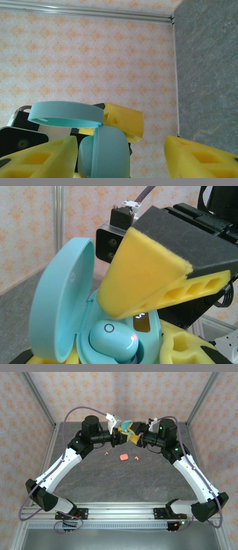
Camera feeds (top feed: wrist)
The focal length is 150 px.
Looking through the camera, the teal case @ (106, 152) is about 63 mm away.
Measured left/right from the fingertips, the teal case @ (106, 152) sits 7 mm left.
